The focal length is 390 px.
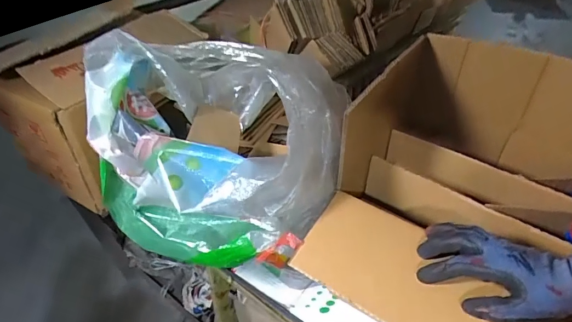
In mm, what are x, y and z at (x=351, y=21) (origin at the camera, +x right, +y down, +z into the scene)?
(121, -259, 726)

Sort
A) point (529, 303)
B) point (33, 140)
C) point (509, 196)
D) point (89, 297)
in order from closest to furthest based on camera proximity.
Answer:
point (529, 303) < point (509, 196) < point (33, 140) < point (89, 297)

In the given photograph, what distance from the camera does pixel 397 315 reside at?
462 mm

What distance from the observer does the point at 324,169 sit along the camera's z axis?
0.529 m

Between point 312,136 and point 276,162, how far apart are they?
57 millimetres

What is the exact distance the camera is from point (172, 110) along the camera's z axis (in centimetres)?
70.6

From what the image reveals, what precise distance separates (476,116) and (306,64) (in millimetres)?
324

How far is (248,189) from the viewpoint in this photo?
0.459 metres

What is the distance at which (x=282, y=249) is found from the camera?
22.03 inches

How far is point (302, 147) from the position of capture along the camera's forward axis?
0.485 metres

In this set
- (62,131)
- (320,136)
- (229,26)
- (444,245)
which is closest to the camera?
(444,245)

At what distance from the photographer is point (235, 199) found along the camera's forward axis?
0.460 meters

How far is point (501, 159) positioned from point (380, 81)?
32.4 centimetres

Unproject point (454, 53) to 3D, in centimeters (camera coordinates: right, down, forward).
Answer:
(26.3, -16.8, 61.3)

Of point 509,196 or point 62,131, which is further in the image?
point 62,131

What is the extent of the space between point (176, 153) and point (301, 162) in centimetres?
15.6

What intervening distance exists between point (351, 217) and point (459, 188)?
0.253 m

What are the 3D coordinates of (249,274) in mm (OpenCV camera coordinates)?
(-72, 225, 780)

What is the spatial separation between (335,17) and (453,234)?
42.6cm

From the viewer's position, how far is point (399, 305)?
1.533 feet

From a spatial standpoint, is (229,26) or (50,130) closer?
(50,130)

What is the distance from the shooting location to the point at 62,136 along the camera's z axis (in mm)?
748
